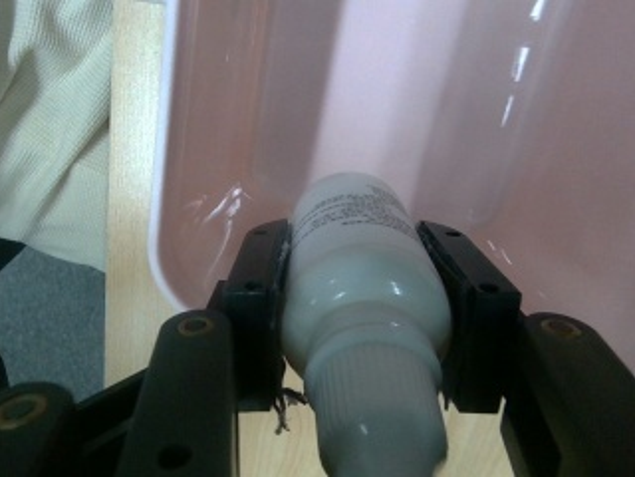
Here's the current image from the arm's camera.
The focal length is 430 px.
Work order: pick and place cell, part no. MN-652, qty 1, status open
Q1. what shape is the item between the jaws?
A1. Roughly cylindrical, with rounded shoulders

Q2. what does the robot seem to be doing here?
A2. It seems to be putting a bottle into a pink bin or lifting it out.

Q3. Please tell me the depth of the point at (88,289) as seen from the camera. Answer in cm.
A3. 92.2

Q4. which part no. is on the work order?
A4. MN-652

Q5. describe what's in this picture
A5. A black two-jaw gripper holds a whitish bottle with a ribbed cap over the edge of a pink plastic bin on a light wood surface.

Q6. How far back is the point at (26,265) relative to the white bottle at (364,289), as seen by the camera in cm?
A6. 82.7

